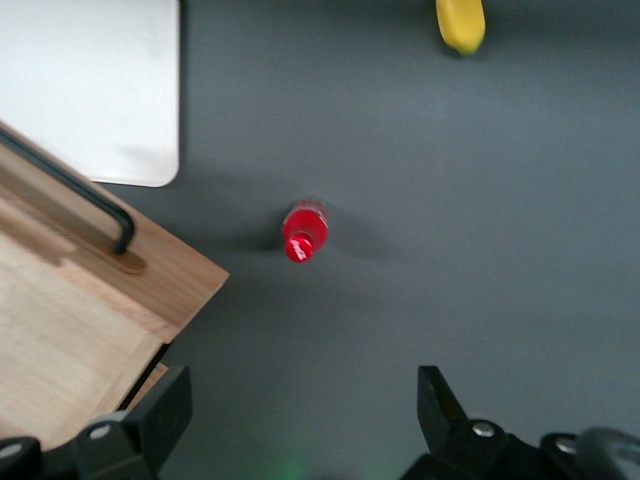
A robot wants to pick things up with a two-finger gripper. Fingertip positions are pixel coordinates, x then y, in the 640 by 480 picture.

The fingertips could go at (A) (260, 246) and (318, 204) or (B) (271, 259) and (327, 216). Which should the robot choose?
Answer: B

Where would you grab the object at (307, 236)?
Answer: [[269, 224], [339, 251]]

